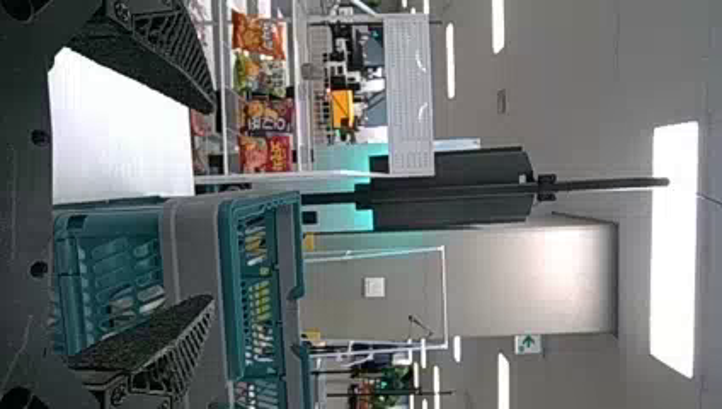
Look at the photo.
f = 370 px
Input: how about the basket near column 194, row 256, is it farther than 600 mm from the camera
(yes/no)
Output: No
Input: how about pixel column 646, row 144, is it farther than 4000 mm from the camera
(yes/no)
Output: No
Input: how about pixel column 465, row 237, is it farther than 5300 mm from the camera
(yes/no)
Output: No
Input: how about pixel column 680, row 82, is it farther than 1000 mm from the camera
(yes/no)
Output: Yes
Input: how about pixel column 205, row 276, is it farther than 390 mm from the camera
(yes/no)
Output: No
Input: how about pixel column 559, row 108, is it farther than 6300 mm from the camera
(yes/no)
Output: No
